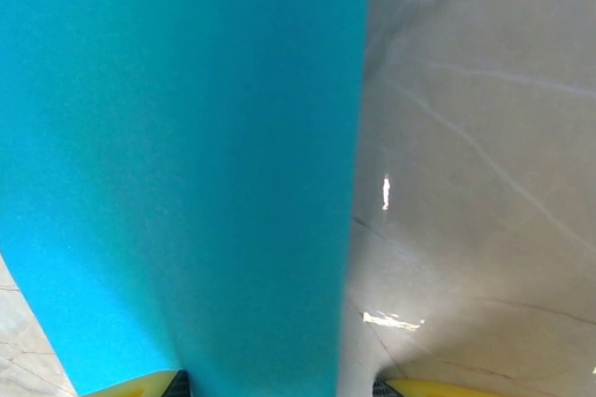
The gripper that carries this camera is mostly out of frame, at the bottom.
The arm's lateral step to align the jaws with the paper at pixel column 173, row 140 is 1.8 cm to the left.
